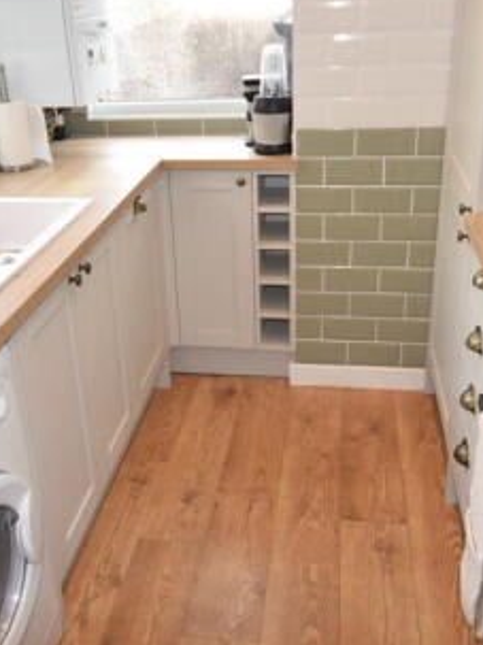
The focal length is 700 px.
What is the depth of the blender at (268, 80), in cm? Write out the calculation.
Edges: (276, 20), (275, 155)
True size ≈ 47.2 cm
Size in pixels = √((276 − 275)² + (155 − 20)²) = 135 px
Depth = focal length × true size / size in pixels = 700 × 47.2 / 135 = 244.7 cm
